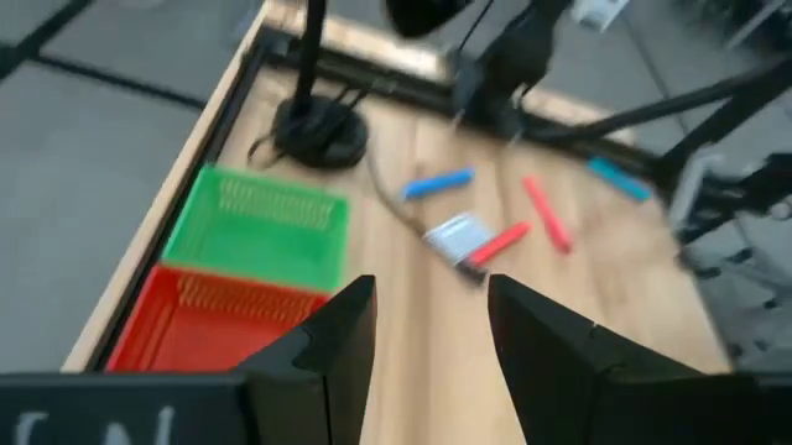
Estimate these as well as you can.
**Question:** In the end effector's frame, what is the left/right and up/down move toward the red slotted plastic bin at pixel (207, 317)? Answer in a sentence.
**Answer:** In the gripper frame, pointing the fingers straight at the red slotted plastic bin at pixel (207, 317) calls for a shift of 19.0 cm to the left and 15.1 cm down.

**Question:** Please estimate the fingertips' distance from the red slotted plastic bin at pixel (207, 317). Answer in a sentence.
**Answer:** The separation between the fingertips and the red slotted plastic bin at pixel (207, 317) measures 32.9 cm.

